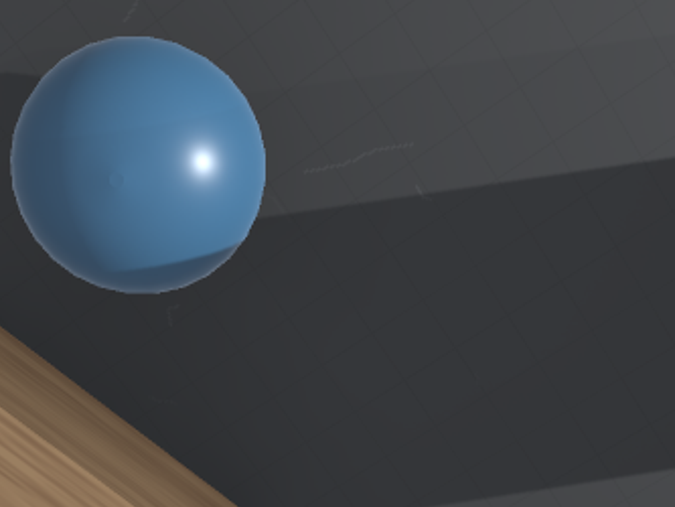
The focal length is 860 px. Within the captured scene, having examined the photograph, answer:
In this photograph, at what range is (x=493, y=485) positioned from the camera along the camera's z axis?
0.605ft

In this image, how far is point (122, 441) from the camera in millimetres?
168

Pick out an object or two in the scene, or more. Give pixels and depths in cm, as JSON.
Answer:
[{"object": "ball", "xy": [138, 165], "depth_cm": 12.7}, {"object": "block", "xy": [47, 493], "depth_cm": 14.7}]

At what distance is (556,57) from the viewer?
0.170 metres

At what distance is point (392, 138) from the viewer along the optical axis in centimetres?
17.1

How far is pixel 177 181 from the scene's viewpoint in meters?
0.129

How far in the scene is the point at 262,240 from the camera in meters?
0.173

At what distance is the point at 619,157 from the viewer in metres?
0.174

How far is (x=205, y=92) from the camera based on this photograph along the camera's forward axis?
0.134 metres
